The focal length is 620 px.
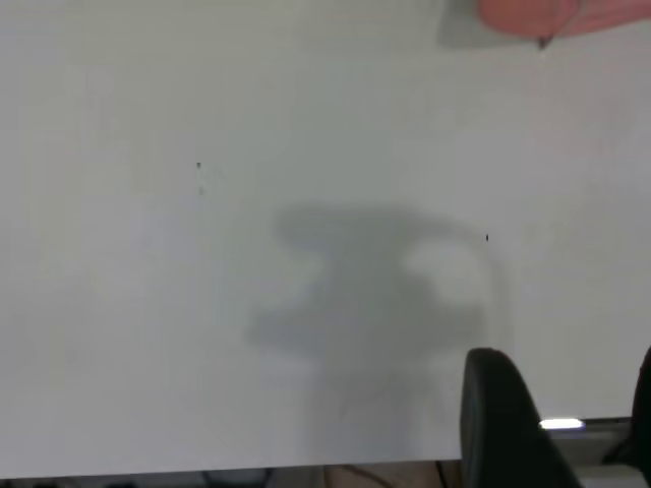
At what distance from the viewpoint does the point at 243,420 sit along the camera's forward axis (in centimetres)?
45.8

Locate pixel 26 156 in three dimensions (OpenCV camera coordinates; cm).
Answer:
(-22.7, -7.1, 46.8)

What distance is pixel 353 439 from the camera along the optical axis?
451 millimetres

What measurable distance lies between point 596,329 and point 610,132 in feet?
0.44

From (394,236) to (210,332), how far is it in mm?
153

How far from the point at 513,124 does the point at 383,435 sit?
9.31 inches

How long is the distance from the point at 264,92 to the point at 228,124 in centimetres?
3.5

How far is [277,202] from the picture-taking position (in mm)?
449

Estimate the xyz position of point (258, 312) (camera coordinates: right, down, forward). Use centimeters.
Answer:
(-5.4, 4.5, 45.7)

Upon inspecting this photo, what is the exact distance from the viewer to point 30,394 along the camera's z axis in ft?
1.55

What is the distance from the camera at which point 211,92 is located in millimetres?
449

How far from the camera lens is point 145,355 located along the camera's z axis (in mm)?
466

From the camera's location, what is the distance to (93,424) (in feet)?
1.54

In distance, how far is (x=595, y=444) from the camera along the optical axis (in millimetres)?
433

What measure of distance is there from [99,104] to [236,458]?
0.28 m

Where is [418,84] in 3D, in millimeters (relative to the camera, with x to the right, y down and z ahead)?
(59, -115, 431)

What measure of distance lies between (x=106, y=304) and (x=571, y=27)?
37.5 centimetres

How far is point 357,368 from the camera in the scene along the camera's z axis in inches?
17.74
